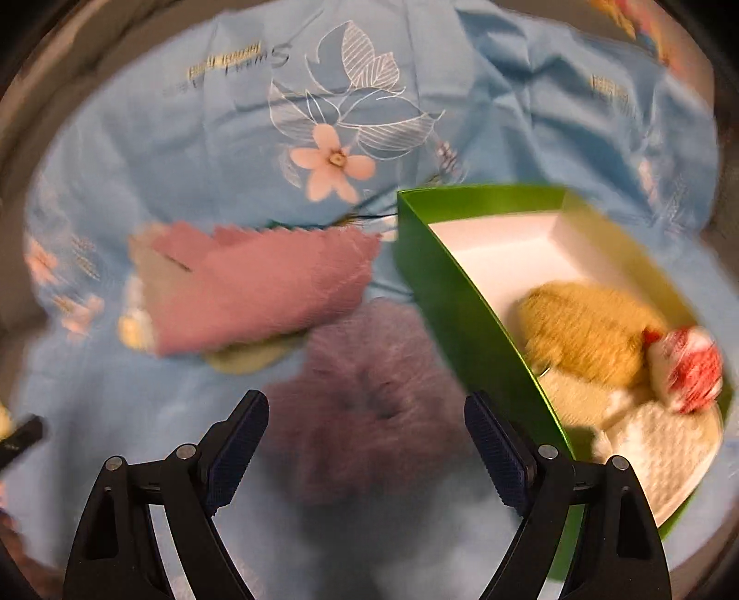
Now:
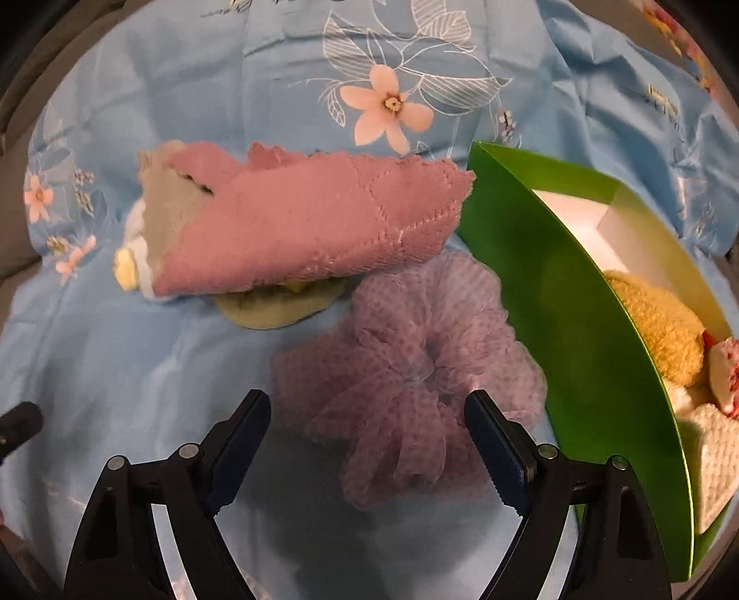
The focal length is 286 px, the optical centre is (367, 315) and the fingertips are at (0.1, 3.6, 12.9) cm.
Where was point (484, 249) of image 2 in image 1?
[419, 284]
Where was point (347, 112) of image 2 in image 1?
[299, 173]
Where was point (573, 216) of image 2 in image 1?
[521, 232]
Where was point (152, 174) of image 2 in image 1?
[142, 255]
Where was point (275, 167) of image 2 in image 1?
[235, 245]
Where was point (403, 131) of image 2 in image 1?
[350, 183]
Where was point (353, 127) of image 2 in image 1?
[306, 185]
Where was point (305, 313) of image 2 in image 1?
[272, 359]
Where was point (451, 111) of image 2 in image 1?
[391, 155]
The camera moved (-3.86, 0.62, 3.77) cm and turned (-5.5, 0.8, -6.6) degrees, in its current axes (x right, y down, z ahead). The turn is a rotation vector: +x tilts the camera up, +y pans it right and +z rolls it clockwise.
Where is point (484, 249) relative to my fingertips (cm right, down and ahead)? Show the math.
Same point in image 1: (419, 284)
Lens distortion: too large to triangulate
Estimated depth ≈ 17.7 cm
Right of the camera ≈ 7.9 cm
Down from the camera ≈ -4.5 cm
Offset = (right, down, depth) − fingertips = (7.9, -4.5, 17.7) − (0.1, 3.6, 12.9) = (7.8, -8.1, 4.8) cm
Between the fingers? no
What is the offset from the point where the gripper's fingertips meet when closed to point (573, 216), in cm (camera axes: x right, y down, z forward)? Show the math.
Same point in image 1: (521, 232)
Lens distortion: too large to triangulate
Estimated depth ≈ 22.0 cm
Right of the camera ≈ 20.9 cm
Down from the camera ≈ -10.1 cm
Offset = (right, down, depth) − fingertips = (20.9, -10.1, 22.0) − (0.1, 3.6, 12.9) = (20.8, -13.7, 9.1) cm
Between the fingers? no
